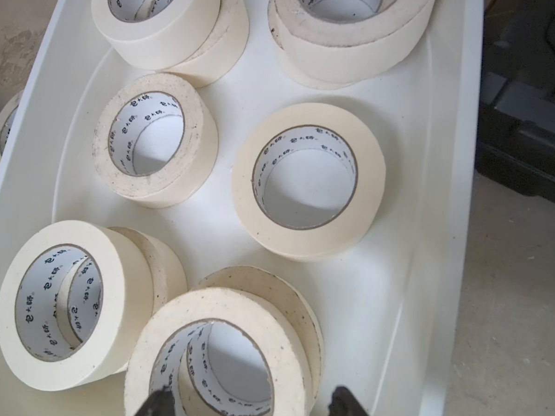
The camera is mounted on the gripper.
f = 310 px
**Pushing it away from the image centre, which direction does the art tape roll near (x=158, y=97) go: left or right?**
Left

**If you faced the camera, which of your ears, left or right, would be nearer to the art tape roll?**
Right

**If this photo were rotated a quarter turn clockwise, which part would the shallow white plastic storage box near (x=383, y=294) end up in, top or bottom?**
Bottom

